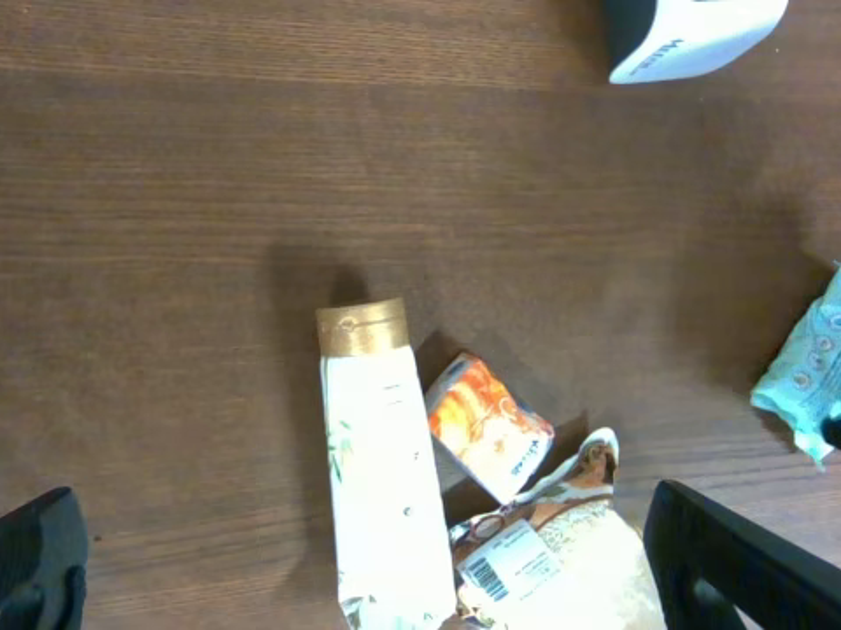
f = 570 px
[request] The white scanner, left of the hand or right of it? Tell me briefly.
[reply] Right, that's it.
[request] What three-part shift, in the hand's frame, reaches the barcode in m? Answer in a sentence.
[reply] It needs 0.064 metres to the right, 0.200 metres down and 0.152 metres forward.
[request] With 0.1 metres more along my pointing direction, would I still be short of the small orange packet?
[reply] Yes
[request] 0.2 metres forward along the gripper axis — would that still leave it short of the white scanner?
[reply] Yes
